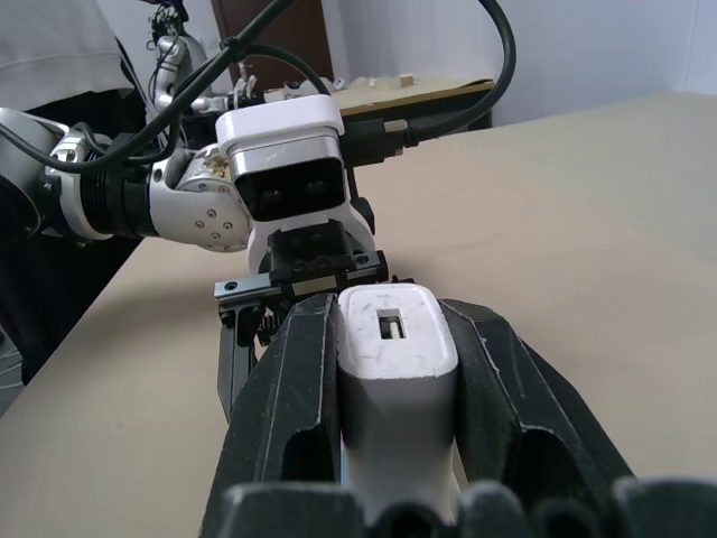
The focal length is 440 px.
**Distance of the white charger at pixel (385,349) from the lens?**
Around 7.9 cm

**how far away is the spot at pixel (16,200) from the white charger at pixel (385,349)**
Around 28.6 cm

**Can you tell how far the spot at pixel (53,206) is from the camera?**
Around 27.6 cm

**Guess how far the spot at pixel (16,200) is from the lens.**
Around 26.5 cm

**From where this photo was taken, how far away is the spot at pixel (381,344)?**
Around 8.0 cm

**Quick one: depth of the spot at pixel (28,387)?**
Around 27.2 cm

**Verify: the spot at pixel (193,210) has smaller depth from the camera than the spot at pixel (434,308). True or false?**
False

